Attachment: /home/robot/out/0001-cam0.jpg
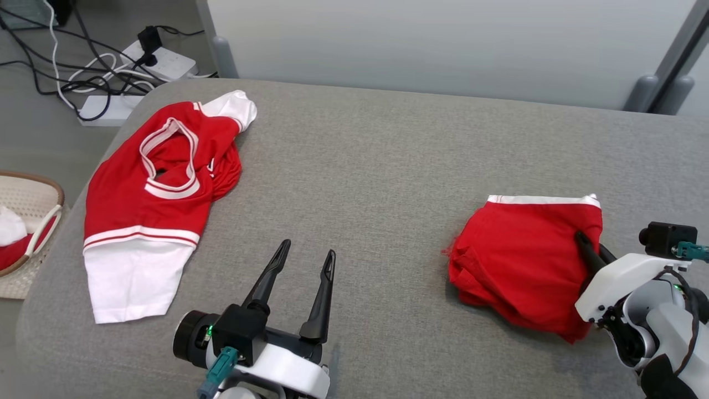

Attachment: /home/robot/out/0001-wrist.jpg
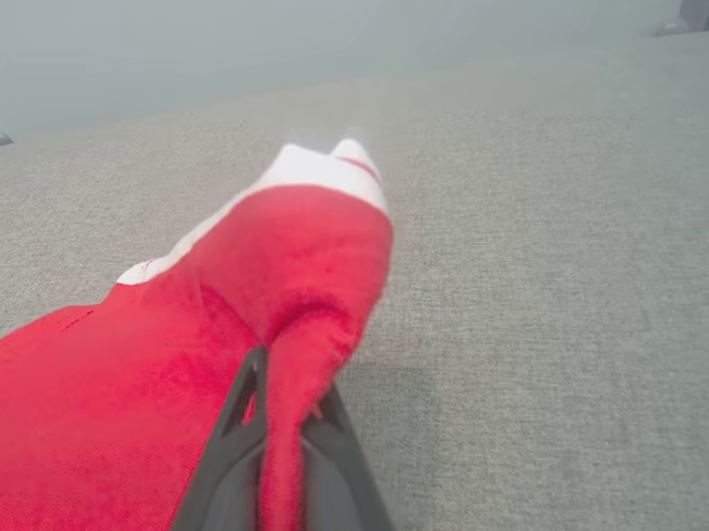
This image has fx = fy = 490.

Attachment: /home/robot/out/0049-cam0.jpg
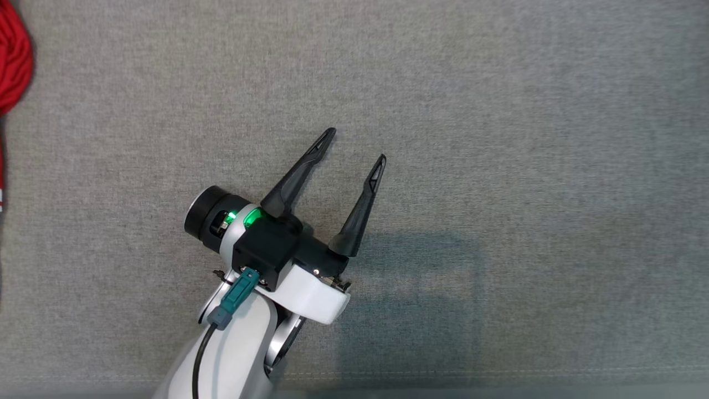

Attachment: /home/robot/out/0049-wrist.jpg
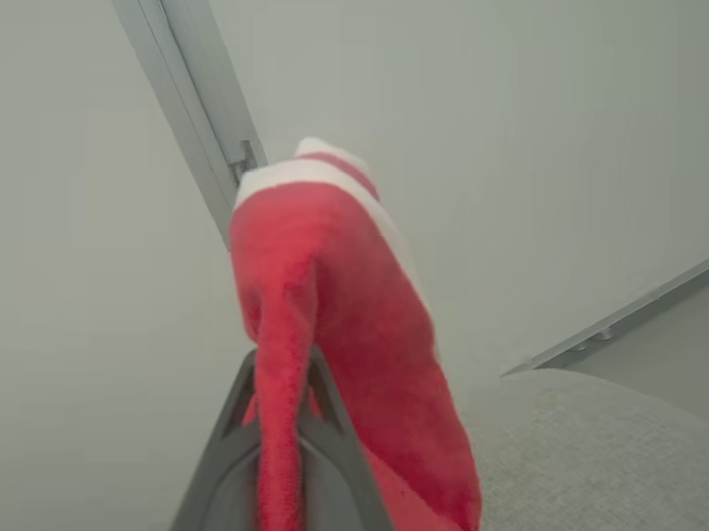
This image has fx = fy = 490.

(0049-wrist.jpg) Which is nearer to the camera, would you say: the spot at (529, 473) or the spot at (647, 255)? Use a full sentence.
Of the spot at (529, 473) and the spot at (647, 255), the camera is closer to the spot at (529, 473).

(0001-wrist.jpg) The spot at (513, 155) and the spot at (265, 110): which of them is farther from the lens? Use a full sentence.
When the spot at (513, 155) and the spot at (265, 110) are compared by camera distance, the farther is the spot at (265, 110).

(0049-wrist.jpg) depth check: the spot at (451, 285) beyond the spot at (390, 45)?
yes

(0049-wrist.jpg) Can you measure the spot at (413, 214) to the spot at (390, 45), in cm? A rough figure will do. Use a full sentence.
The real-world distance between the spot at (413, 214) and the spot at (390, 45) is approximately 17 centimetres.

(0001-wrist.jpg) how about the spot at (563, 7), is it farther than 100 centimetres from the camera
no

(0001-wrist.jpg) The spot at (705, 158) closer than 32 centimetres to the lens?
yes

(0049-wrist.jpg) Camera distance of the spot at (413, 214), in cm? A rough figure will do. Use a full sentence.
The image puts the spot at (413, 214) at a depth of 56 centimetres.

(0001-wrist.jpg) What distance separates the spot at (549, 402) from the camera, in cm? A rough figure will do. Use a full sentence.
The distance between the lens and the spot at (549, 402) is 16 centimetres.

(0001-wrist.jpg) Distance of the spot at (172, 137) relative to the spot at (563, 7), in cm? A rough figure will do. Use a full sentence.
The spot at (563, 7) and the spot at (172, 137) sit about 45 centimetres from each other.

